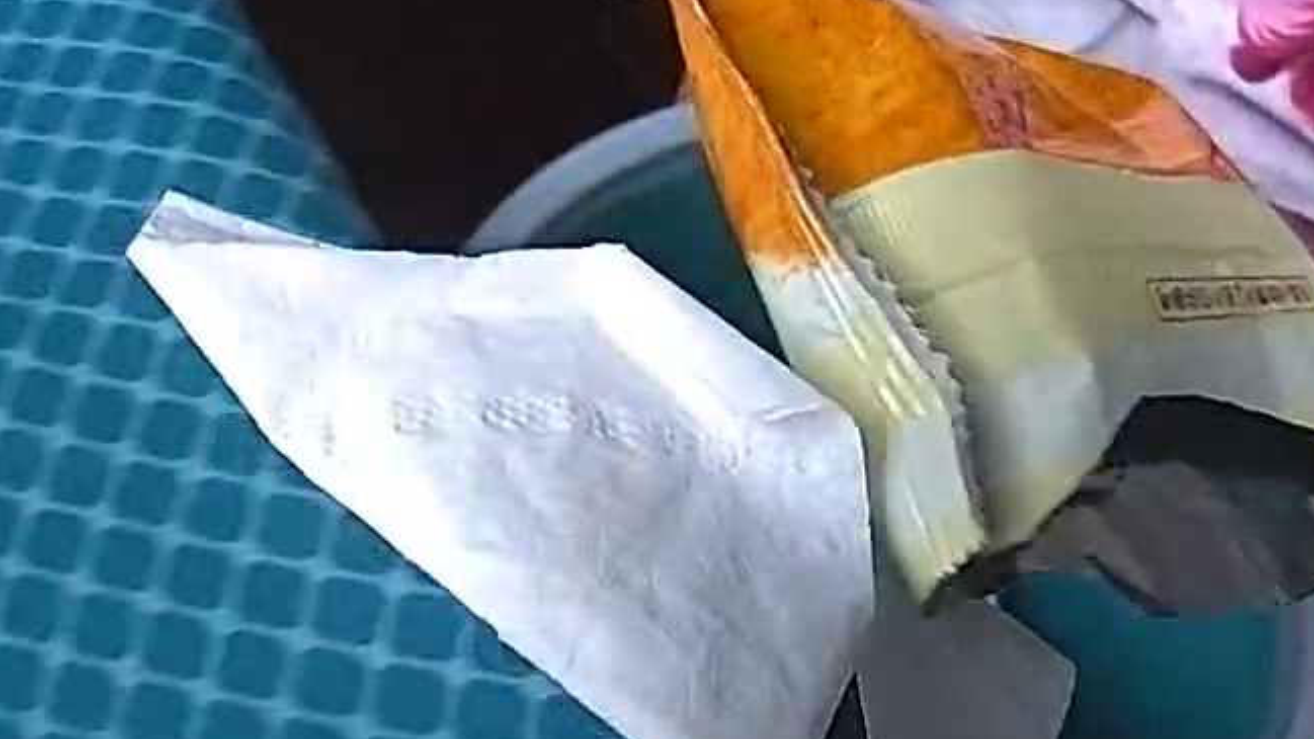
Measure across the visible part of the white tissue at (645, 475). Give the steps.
Actual size ≈ 3.9 cm
Opposite edges: (480, 617), (779, 362)
Size in the image = sqrt((779 - 480)^2 + (617 - 362)^2) = 393 px
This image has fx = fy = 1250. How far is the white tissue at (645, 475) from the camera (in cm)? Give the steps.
Depth = focal length * actual size / size in the image = 1250 * 3.9 / 393 = 12.4 cm
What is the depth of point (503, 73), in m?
0.927
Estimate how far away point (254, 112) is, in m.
0.216
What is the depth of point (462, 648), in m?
0.183
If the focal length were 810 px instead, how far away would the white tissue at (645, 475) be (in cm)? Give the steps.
Depth = focal length * actual size / size in the image = 810 * 3.9 / 393 = 8.0 cm
